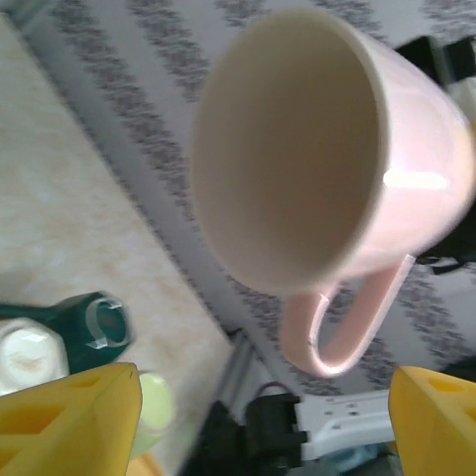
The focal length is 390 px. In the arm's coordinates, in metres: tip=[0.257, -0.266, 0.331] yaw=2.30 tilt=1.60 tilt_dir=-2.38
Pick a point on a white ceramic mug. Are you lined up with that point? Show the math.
White ceramic mug: at (333, 163)
Spot straight below the gripper: left of the picture
Gap right in the picture ≈ -0.016 m (measured parallel to the ground, though from here the point appears right of the landing spot)
Gap up in the picture ≈ 0.072 m
Picture right, in the arm's axes = (cos(yaw), sin(yaw)) = (cos(2.30), sin(2.30)) = (-0.666, 0.746)
Picture up, in the arm's axes = (-sin(yaw), cos(yaw)) = (-0.746, -0.666)
Move = gap right · picture right + gap up · picture up = -0.016 · (-0.666, 0.746) + 0.072 · (-0.746, -0.666) = (-0.043, -0.060) m
New position = tip + move = (0.257, -0.266) + (-0.043, -0.060) = (0.214, -0.326) m
Length of the move = √((-0.043)² + (-0.060)²) = 0.074 m
Lined up (within 0.02 m)? 0.074 ≥ 0.02, so no
